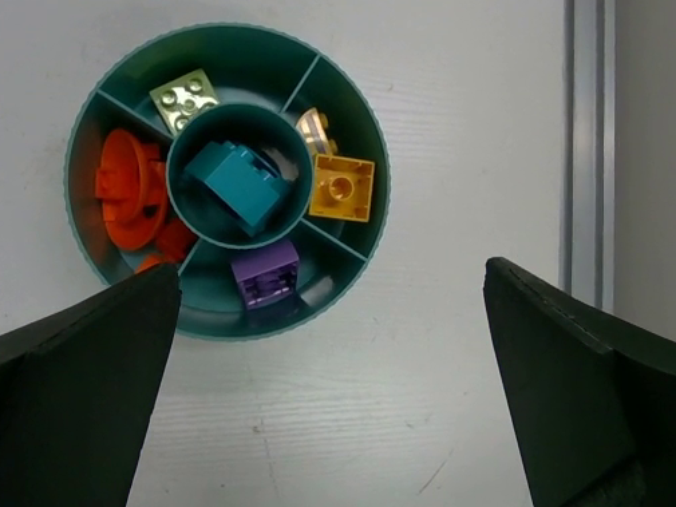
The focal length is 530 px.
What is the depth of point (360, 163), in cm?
27.4
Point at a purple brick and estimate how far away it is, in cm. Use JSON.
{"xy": [264, 272], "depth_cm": 25.4}
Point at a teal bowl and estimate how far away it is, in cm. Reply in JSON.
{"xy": [268, 75], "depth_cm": 29.7}
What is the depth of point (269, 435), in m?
0.336
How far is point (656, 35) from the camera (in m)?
0.419
